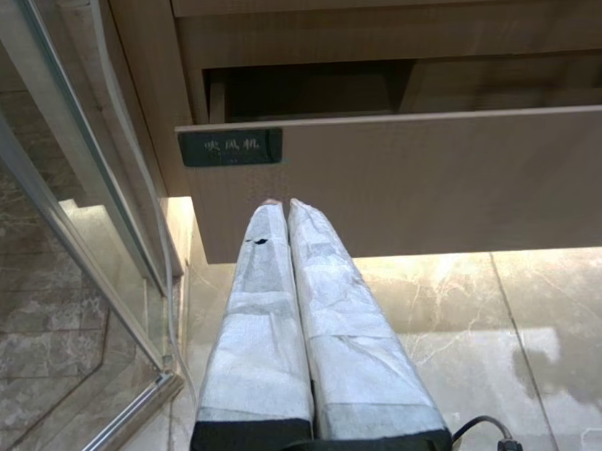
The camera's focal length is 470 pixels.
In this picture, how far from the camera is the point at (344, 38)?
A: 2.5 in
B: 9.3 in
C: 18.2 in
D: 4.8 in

C

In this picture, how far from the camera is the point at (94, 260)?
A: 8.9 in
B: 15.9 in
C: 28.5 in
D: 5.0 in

B

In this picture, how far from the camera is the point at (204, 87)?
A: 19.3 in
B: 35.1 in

A

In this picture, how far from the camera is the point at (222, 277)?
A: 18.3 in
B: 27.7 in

B

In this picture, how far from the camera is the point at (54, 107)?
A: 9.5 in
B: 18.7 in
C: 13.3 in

C

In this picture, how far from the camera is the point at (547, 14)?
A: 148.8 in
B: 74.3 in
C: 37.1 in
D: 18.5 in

D

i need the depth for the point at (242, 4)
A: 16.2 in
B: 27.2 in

A

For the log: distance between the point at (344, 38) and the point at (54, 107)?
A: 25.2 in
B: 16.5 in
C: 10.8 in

C

